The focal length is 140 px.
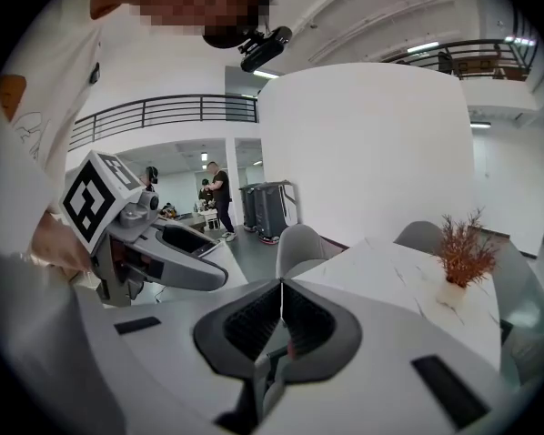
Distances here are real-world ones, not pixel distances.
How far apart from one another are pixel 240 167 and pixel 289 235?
15.780 feet

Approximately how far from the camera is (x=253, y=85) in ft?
12.778

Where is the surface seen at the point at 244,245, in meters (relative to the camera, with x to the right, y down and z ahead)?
(-0.572, 0.571, 2.786)

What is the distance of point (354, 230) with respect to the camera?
175.1 centimetres

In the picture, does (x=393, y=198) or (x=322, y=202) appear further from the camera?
(x=322, y=202)

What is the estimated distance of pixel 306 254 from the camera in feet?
3.123

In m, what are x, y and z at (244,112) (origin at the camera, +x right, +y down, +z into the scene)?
(-0.962, -3.455, 3.834)

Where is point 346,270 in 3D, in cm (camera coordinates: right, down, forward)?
(29.7, 21.8, 49.3)

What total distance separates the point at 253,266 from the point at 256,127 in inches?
160.91

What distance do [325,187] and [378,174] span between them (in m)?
0.904

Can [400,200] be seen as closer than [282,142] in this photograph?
Yes

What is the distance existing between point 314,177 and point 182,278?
2441 millimetres

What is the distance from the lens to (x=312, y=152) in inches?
85.71

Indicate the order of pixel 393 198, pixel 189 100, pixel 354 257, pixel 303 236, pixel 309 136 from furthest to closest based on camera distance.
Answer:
pixel 189 100 → pixel 309 136 → pixel 393 198 → pixel 303 236 → pixel 354 257

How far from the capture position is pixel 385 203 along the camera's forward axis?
49.76 inches

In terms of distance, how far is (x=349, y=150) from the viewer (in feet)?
5.059

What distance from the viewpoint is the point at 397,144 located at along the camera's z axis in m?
0.975

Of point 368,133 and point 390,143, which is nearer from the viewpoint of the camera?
point 390,143

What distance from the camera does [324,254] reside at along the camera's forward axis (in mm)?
960

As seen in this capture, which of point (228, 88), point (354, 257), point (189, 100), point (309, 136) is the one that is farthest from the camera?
point (228, 88)

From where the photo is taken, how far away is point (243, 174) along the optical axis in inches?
202.11

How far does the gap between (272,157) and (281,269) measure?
3.285 meters

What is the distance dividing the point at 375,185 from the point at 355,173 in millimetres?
319
